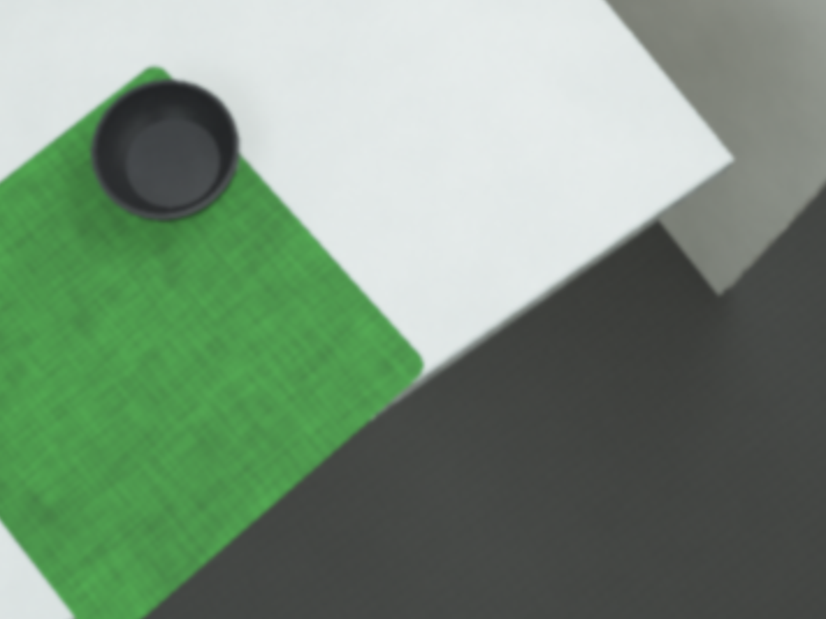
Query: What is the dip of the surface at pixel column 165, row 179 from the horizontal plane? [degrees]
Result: 0
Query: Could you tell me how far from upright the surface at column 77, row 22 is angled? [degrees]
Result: 90
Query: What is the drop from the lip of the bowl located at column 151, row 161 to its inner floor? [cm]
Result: 2.7
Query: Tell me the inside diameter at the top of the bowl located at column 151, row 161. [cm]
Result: 8.6
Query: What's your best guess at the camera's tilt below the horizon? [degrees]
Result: 77
